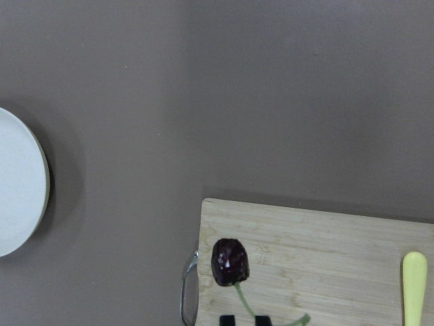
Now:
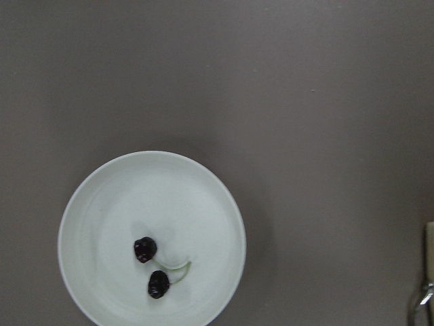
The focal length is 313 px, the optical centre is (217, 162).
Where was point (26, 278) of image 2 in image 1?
out of view
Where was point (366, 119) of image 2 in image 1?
[167, 98]
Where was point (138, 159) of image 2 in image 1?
out of view
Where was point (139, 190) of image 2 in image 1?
out of view
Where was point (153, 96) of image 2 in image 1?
[8, 61]
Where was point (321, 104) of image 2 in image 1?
[132, 80]
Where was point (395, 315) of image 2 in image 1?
[169, 273]
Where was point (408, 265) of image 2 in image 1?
[186, 231]
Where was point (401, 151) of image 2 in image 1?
[192, 130]
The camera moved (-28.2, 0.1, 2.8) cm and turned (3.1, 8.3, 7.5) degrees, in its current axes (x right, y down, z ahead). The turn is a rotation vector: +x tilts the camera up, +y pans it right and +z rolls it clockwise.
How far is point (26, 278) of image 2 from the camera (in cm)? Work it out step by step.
Same point in image 1: out of view, so can't triangulate
Depth by eye ~ 36.2 cm
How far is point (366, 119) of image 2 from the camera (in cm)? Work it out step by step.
Same point in image 1: (167, 98)
Lens distortion: small
With the camera's turn undone = (167, 98) rotated by (-3.1, -8.3, -7.5) degrees = (113, 124)
Shift in x = 113 - 366 = -253 px
Pixels from centre = 113 - 217 = -104 px
Depth = (focal length * move right - pixels from centre * move ahead) / shift = (313 * (-28.2) - (-104) * 2.8) / (-253) = (-8826.6 - (-291.2)) / (-253) = -8535.4 / (-253) = 33.7 cm
